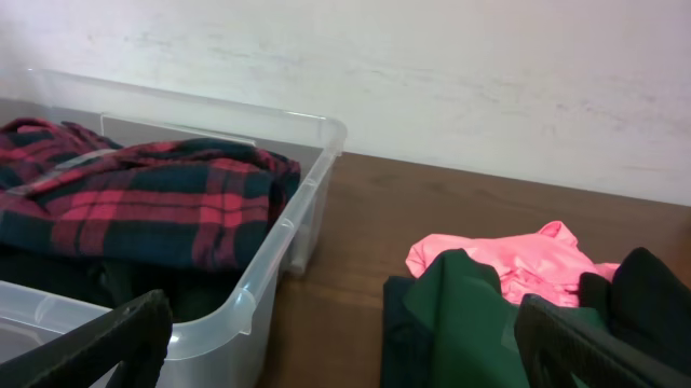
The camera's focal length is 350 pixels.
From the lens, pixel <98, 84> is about 387 millimeters away.
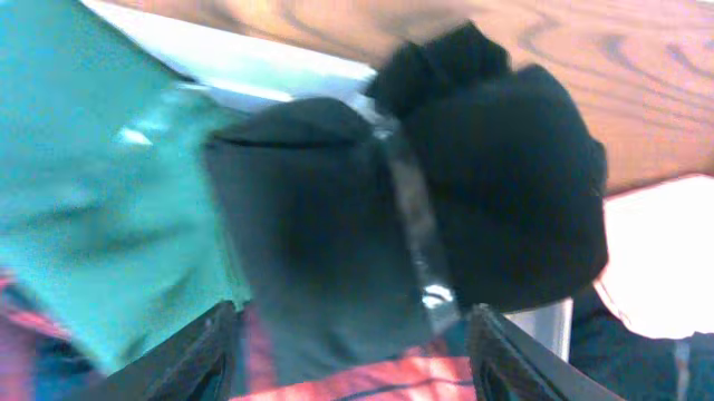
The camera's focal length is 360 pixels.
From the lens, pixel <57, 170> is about 180 millimeters away.
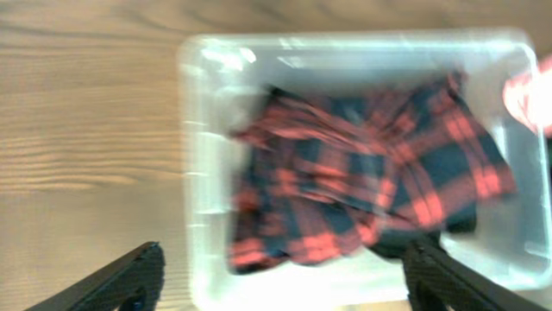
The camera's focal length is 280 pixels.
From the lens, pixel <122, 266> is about 76 millimeters away.
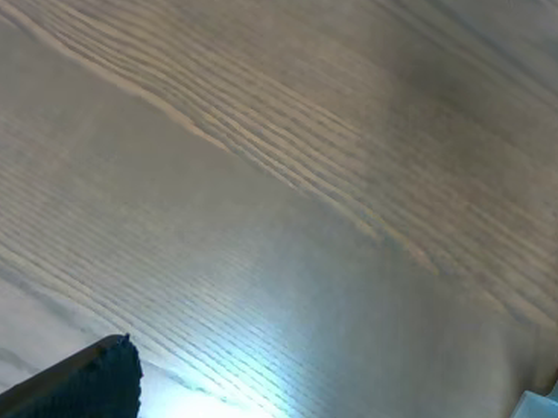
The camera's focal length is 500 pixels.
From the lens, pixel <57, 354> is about 462 millimeters away.
